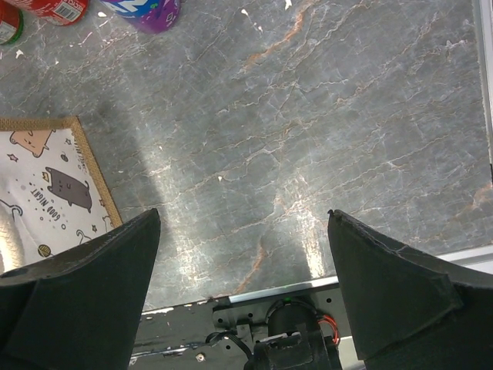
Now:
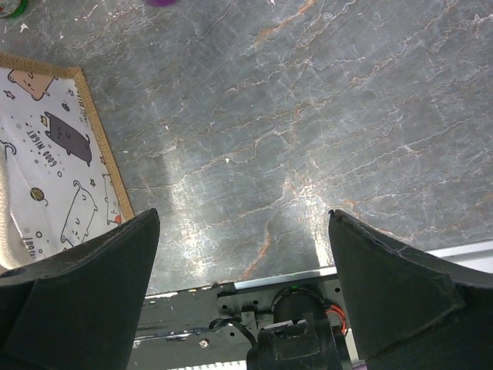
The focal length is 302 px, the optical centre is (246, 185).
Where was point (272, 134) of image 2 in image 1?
[262, 153]
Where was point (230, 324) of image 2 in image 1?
[226, 337]
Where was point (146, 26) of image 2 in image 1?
[140, 52]
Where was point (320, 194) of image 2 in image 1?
[310, 209]
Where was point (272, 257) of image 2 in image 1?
[265, 271]
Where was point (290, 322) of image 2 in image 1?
[285, 335]
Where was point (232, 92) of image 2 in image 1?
[223, 113]
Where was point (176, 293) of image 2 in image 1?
[172, 308]
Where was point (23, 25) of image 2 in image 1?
[19, 52]
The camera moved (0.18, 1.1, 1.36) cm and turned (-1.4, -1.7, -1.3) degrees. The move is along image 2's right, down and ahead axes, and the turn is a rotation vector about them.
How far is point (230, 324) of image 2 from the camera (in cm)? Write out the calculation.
Match in image 1: (226, 337)
Lens distortion: small
With the camera's turn undone = (226, 337) rotated by (1.4, 1.7, 1.3) degrees = (232, 327)
Disparity in y = 327 − 324 = 3 px, too small to triangulate
Estimated depth ≈ 37.9 cm
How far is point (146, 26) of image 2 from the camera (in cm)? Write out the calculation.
Match in image 1: (140, 52)
Lens distortion: small
With the camera's turn undone = (140, 52) rotated by (1.4, 1.7, 1.3) degrees = (152, 42)
Disparity in y = 42 − 26 = 16 px
Pixels from centre = 42 − 185 = -143 px
Depth = (focal length × move down − pixels from centre × move ahead) / disparity = (302 × 1.1 − (-143) × 1.36) / 16 = (332.2 − (-194.48)) / 16 = 526.68 / 16 = 32.9 cm
